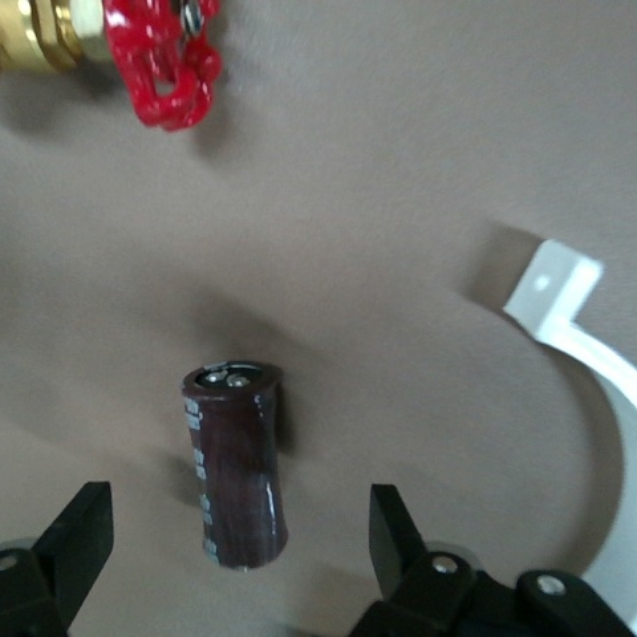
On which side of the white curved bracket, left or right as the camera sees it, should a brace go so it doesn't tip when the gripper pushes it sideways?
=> right
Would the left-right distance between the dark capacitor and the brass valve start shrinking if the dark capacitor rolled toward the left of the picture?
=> yes
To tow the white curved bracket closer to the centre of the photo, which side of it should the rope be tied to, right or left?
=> left
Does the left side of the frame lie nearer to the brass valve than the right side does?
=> yes
